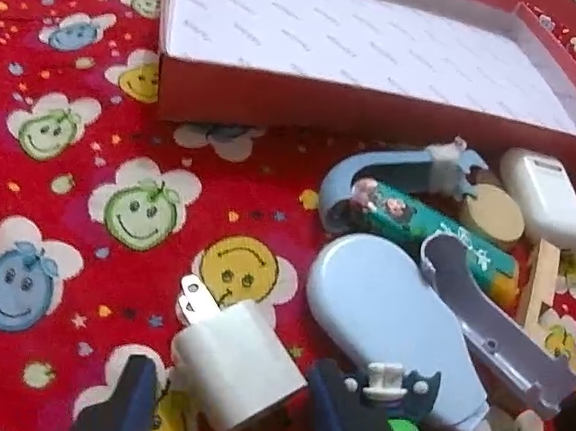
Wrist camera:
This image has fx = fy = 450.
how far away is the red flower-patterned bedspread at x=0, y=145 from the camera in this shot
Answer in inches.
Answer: 6.4 inches
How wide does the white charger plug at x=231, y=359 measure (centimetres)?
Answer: 2.7 centimetres
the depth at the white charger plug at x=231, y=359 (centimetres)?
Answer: 10.9 centimetres
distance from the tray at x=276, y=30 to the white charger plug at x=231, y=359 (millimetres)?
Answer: 193 millimetres
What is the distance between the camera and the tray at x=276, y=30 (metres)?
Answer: 0.226 metres
